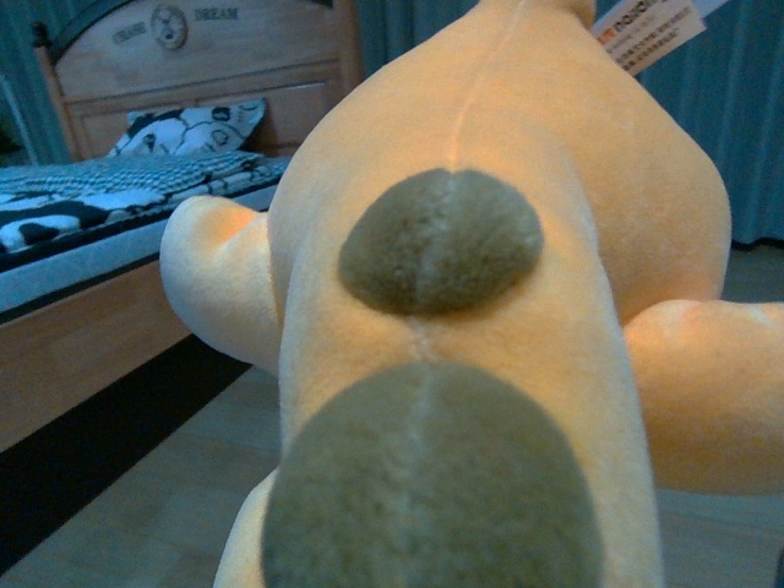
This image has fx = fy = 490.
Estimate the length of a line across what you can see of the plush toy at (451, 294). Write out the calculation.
Physical size ≈ 13.7 cm
Endpoints: (168, 294), (718, 294)
Size in pixels = 718 - 168 = 550 px
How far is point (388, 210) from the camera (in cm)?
7.3
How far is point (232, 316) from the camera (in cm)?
12.2
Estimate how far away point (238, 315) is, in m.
0.121
